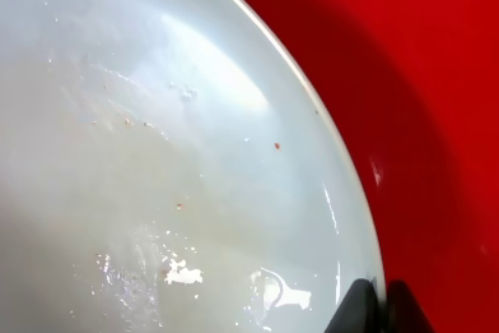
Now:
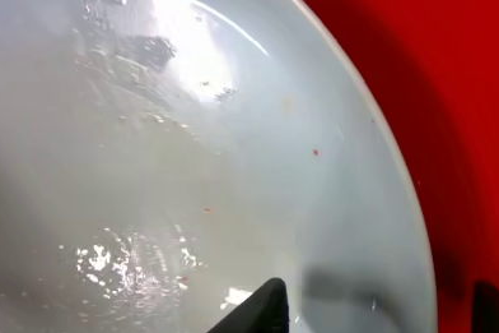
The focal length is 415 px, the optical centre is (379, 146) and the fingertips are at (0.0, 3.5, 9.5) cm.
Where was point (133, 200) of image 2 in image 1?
[111, 202]
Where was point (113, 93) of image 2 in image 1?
[85, 98]
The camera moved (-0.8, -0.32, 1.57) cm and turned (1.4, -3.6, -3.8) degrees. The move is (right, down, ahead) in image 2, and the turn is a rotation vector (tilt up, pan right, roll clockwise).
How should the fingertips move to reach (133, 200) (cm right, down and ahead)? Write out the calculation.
Same point in image 1: (111, 202)
Lens distortion: too large to triangulate
Depth by eye: about 11.1 cm
Right of the camera = (x - centre x) * depth / focal length = (133 - 379) * 11.1 / 415 = -6.6 cm
Down from the camera = (y - centre y) * depth / focal length = (200 - 146) * 11.1 / 415 = 1.4 cm
Offset = (right, down, depth) - fingertips = (-6.6, 1.4, 11.1) - (0.0, 3.5, 9.5) = (-6.6, -2.1, 1.6) cm
Between the fingers? no
